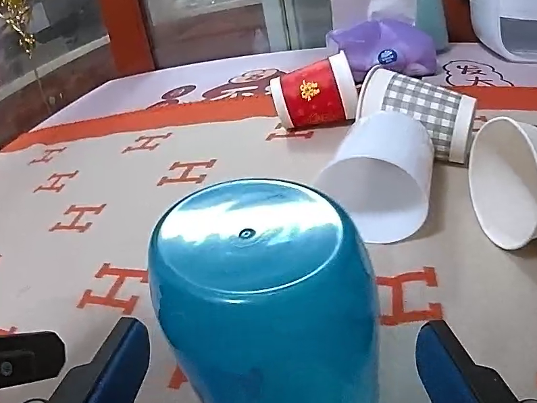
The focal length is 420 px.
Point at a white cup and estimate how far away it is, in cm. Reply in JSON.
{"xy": [378, 173], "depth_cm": 22.6}
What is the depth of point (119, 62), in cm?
85.7
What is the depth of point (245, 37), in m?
0.815
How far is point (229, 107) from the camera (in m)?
0.513
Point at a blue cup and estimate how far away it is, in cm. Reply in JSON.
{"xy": [262, 280], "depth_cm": 9.0}
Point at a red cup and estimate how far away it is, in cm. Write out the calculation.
Pixel: (318, 93)
Edges: (305, 66), (324, 124)
Size in the image = sqrt((324 - 305)^2 + (124 - 66)^2) = 61 px
Actual size: about 6.0 cm
Distance from the camera = focal length * actual size / size in the image = 420 * 6.0 / 61 = 41.3 cm
